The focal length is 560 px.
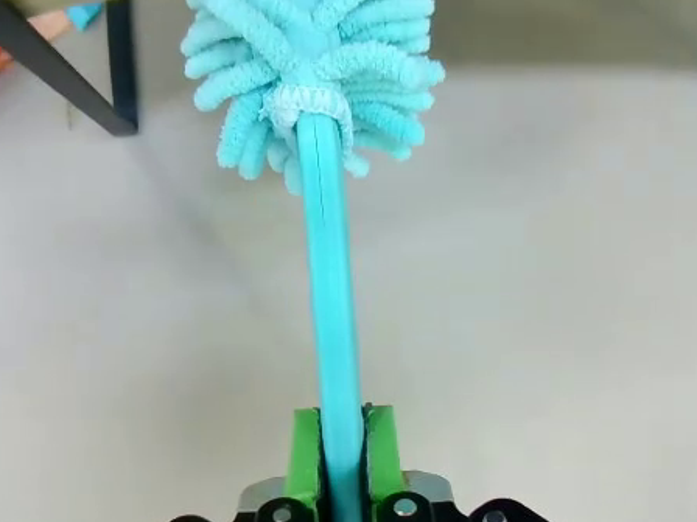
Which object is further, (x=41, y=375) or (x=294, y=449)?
(x=41, y=375)

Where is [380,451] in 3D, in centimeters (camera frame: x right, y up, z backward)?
(0.8, -4.3, -12.3)

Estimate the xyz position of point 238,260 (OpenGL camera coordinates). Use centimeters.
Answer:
(-5.2, 0.0, -26.5)

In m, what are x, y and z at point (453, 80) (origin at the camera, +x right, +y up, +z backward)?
(0.055, 0.094, -0.281)

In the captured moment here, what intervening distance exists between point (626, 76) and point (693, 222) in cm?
10.0

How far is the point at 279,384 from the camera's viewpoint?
27.1 cm

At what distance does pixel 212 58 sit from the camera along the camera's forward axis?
133 millimetres

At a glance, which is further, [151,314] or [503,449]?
[503,449]

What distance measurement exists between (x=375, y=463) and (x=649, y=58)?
1.016ft

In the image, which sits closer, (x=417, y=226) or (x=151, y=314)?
(x=151, y=314)

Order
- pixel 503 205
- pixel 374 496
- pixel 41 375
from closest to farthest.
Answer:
1. pixel 374 496
2. pixel 41 375
3. pixel 503 205

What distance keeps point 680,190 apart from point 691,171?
0.016 m

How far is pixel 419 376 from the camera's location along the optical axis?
11.15 inches

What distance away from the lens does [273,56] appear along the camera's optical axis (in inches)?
4.97

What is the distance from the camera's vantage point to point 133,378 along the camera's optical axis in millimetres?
258

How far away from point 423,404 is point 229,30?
215 millimetres

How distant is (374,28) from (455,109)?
0.509 ft

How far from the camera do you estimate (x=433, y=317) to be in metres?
0.283

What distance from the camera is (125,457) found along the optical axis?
10.17 inches

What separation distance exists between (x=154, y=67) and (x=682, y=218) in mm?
314

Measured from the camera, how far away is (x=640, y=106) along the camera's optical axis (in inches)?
11.88

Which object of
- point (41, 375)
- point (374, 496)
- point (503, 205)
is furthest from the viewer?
point (503, 205)

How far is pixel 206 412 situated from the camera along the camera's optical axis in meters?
0.265
